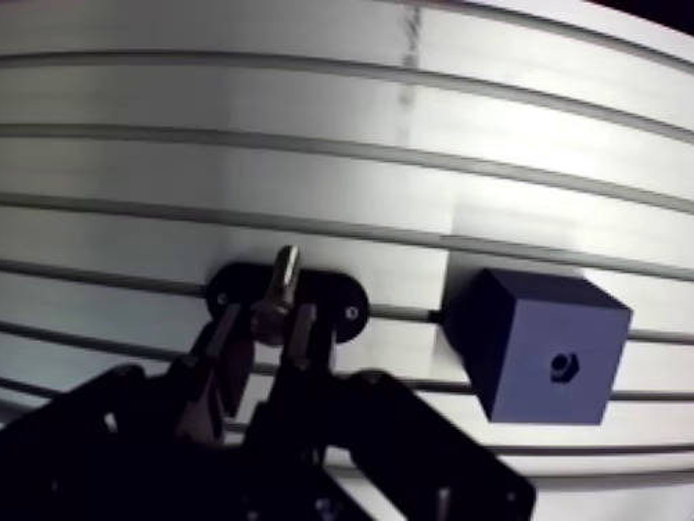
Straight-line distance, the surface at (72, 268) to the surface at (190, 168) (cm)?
approx 11.3 centimeters
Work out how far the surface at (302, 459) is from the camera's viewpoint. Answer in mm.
96 millimeters from the camera.
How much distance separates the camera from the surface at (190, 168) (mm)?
The surface at (190, 168) sits about 322 millimeters away.
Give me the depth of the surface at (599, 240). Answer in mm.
Roughly 331 millimeters from the viewpoint.
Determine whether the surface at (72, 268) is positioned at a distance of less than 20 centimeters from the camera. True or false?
false
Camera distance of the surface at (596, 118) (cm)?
Its depth is about 31.3 centimeters.
